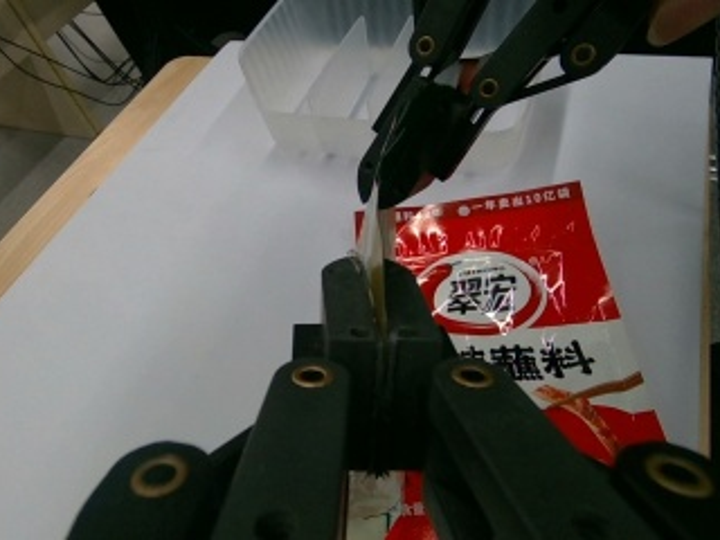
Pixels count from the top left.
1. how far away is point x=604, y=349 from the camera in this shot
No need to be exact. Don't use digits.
Twenty-nine centimetres
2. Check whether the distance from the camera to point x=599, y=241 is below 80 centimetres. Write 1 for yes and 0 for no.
1
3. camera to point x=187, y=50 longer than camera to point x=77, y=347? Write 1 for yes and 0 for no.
1
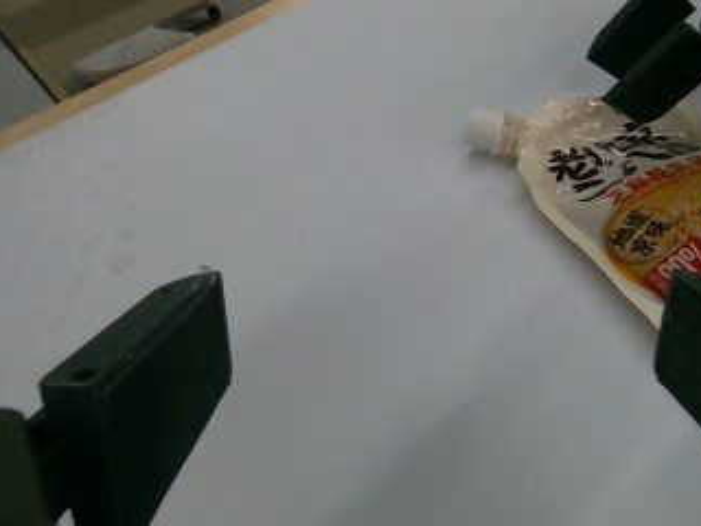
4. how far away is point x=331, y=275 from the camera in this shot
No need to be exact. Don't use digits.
Twenty-one centimetres
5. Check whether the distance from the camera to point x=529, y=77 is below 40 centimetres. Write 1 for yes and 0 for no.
1
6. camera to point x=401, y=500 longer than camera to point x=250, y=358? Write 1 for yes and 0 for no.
0
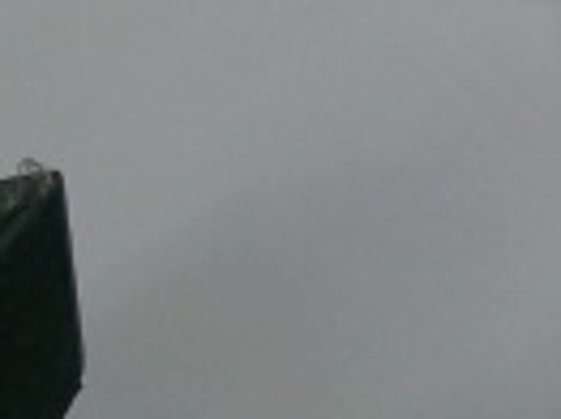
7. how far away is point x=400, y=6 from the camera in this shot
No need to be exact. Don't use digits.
Twenty-three centimetres
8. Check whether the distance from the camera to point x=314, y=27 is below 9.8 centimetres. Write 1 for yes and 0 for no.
0
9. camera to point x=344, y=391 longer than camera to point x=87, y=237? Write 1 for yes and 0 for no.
0
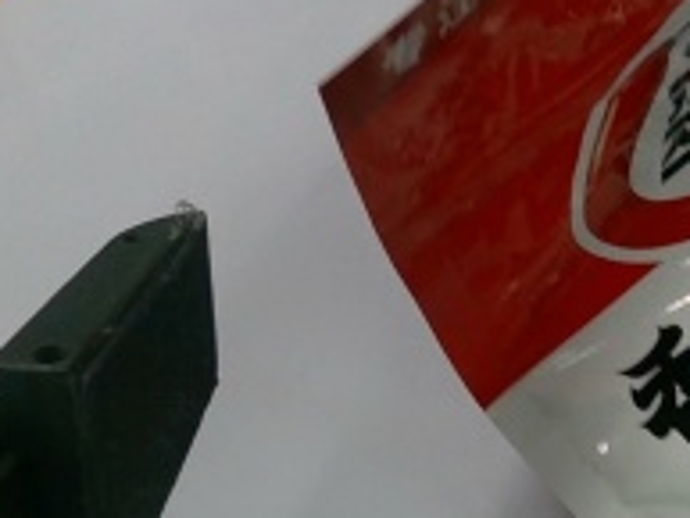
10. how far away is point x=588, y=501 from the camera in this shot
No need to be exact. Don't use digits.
Eighteen centimetres
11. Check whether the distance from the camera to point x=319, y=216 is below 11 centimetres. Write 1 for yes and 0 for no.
0
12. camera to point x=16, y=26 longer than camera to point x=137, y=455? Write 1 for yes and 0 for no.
1
